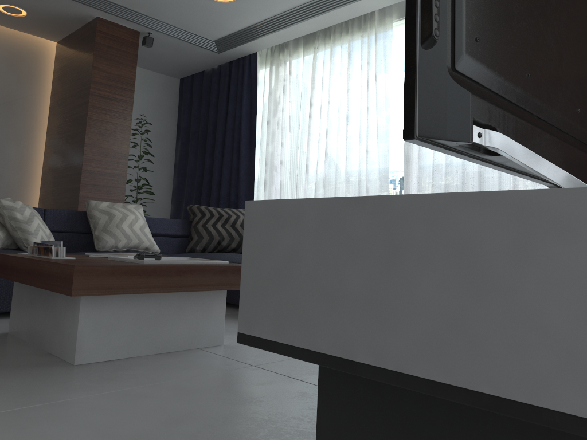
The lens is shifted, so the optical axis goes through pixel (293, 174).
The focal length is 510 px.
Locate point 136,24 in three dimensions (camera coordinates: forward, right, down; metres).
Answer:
(5.10, -1.58, -1.52)

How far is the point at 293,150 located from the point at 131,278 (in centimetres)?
356

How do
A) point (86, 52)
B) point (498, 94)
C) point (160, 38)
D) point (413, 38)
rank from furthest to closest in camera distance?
point (160, 38), point (86, 52), point (498, 94), point (413, 38)

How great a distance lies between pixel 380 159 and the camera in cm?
443

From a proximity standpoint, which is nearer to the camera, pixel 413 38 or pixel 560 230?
pixel 560 230

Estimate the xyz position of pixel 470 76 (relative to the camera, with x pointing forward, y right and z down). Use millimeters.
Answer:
(739, 259, -144)

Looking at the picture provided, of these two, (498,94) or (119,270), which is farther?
(119,270)

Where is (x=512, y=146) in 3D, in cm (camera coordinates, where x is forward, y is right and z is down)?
(74, 32, -4)

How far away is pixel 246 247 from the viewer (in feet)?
2.38

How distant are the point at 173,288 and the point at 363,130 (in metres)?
3.05

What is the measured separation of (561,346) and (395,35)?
4.50 meters

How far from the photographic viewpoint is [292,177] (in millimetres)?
5188

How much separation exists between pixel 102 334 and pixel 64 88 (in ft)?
13.8

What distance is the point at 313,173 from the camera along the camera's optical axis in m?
5.01

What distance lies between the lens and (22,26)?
17.3 ft

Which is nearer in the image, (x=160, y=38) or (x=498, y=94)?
(x=498, y=94)

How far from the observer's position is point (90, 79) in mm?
4870

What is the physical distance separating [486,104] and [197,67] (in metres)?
5.90

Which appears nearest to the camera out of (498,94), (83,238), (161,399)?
(498,94)

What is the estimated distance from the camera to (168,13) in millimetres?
4815

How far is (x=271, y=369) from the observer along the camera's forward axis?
5.84 feet

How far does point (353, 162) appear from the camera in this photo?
466 centimetres

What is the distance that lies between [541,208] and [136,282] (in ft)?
5.20
